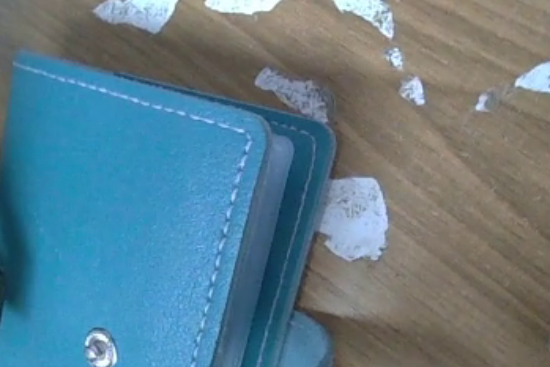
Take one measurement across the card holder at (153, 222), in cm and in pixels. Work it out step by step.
True span ≈ 7.3 cm
Edges: (7, 300), (330, 342)
Apparent span = √((330 − 7)² + (342 − 300)²) = 326 px
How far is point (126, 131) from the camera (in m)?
0.115
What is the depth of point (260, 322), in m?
0.124
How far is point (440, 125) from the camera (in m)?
0.126
